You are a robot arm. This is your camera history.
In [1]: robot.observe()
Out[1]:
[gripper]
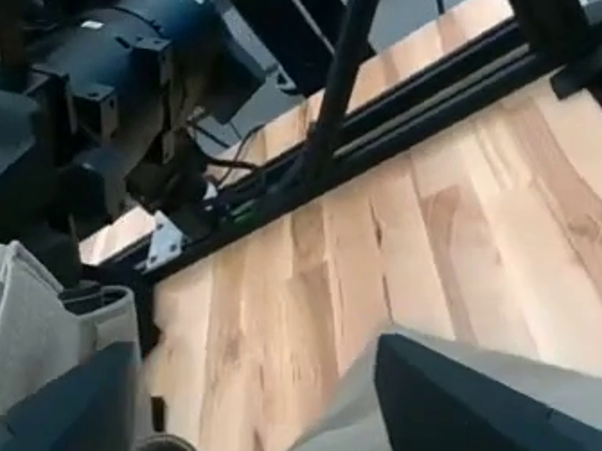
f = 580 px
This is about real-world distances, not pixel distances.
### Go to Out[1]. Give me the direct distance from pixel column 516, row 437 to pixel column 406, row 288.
16 inches

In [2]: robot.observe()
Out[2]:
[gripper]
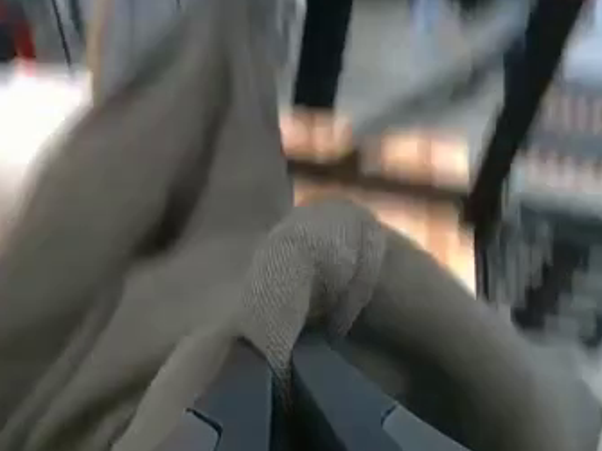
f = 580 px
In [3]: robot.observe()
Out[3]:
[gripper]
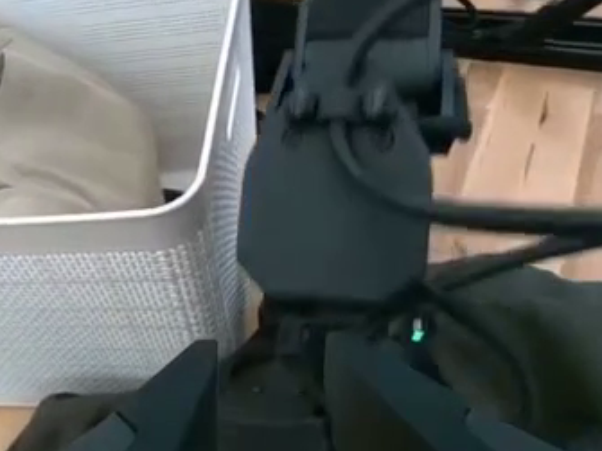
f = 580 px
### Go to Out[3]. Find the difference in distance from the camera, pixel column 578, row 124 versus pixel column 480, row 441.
21 inches

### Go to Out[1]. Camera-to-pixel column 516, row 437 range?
3 inches

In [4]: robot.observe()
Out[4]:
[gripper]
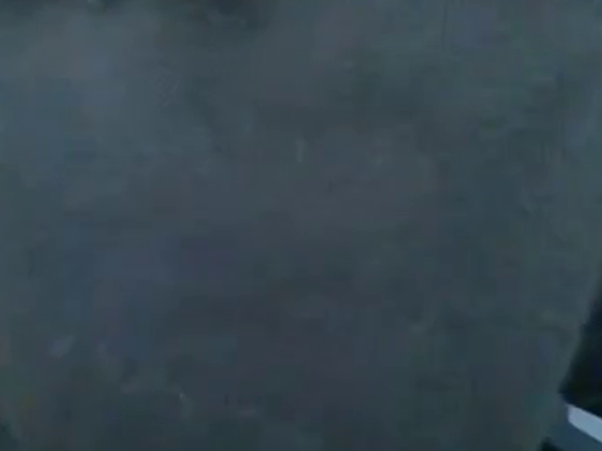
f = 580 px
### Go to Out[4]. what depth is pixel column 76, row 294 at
2 inches

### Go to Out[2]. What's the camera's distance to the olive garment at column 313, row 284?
4 inches

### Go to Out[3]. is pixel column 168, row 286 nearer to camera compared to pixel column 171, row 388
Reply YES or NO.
NO

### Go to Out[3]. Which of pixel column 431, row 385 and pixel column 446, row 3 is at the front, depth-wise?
pixel column 431, row 385

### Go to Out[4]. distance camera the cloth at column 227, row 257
2 inches

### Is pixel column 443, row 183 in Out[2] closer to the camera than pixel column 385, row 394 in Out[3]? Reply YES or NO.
NO

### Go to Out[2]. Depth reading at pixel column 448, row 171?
35 inches

